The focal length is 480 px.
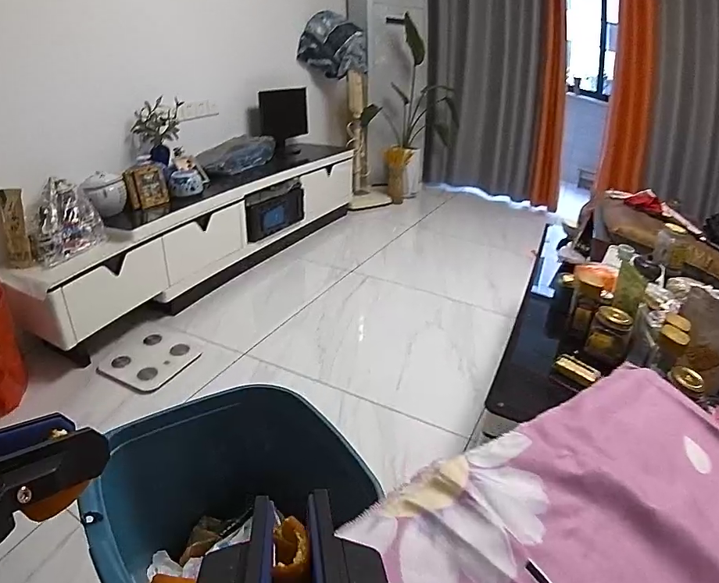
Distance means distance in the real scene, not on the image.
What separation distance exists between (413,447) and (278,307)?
0.866m

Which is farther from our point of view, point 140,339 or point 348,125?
point 348,125

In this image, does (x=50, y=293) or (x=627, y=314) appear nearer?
(x=627, y=314)

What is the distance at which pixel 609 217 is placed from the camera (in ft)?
7.198

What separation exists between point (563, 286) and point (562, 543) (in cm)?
101.5

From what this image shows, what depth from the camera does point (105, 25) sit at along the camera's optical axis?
158.0 cm

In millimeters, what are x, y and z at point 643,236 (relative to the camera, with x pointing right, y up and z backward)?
(1267, 309, -1876)

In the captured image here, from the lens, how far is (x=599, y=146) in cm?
334.2

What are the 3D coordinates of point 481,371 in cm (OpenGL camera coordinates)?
(42.0, -26.1, -159.9)

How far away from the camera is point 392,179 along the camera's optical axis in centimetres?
340.8

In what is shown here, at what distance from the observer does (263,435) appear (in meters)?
0.395

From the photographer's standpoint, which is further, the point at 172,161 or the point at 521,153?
the point at 521,153

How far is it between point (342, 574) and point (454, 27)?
3992 millimetres

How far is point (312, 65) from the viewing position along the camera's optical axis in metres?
2.972

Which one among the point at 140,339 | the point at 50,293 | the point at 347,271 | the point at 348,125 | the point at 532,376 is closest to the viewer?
the point at 532,376

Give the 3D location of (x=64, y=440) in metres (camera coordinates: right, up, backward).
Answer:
(-0.100, -0.047, -0.135)

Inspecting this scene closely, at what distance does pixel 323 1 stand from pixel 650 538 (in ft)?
11.461

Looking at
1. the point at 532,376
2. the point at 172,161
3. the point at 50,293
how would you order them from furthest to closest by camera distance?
the point at 172,161 > the point at 50,293 > the point at 532,376

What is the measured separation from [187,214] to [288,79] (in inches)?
58.65

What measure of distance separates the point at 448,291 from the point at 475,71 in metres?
2.219

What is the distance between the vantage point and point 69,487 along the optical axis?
5.21 inches

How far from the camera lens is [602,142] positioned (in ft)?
10.491

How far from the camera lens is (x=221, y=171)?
2204 millimetres
